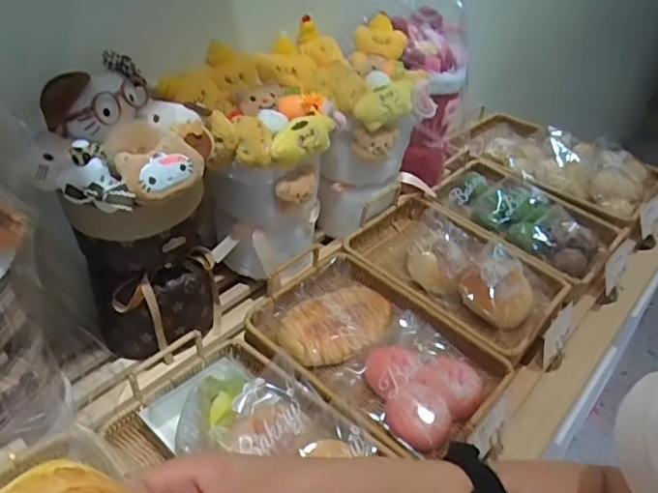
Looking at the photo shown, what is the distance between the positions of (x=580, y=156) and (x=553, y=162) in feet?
0.237

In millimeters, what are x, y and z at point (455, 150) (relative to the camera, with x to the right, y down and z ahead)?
(255, -195, 1141)

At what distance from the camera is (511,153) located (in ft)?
3.644

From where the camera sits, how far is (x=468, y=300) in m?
0.766

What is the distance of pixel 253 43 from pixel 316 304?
16.08 inches

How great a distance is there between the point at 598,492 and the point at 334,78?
0.639 m

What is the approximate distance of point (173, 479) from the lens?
0.956 ft

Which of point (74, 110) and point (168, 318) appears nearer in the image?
point (74, 110)

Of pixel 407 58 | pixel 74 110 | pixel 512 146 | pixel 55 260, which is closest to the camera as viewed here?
pixel 74 110

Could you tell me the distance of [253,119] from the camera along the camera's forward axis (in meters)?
0.700

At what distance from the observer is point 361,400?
0.639 meters

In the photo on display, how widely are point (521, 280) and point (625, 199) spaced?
379 millimetres

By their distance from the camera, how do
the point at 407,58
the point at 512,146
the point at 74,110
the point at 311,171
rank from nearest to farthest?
the point at 74,110 → the point at 311,171 → the point at 407,58 → the point at 512,146

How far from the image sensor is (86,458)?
57.3 cm

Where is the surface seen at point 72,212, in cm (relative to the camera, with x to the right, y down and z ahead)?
(-26.8, -3.6, 58.8)

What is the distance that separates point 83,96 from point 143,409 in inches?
13.37

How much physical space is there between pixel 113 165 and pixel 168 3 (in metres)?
0.266

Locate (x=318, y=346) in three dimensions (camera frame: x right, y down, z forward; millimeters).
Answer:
(-12, 123, 691)

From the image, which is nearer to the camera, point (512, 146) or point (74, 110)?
point (74, 110)

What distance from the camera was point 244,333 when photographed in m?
0.729

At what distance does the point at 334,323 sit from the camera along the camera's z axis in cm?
73.3

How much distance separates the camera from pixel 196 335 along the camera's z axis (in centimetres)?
66.1

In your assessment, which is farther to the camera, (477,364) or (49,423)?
(477,364)
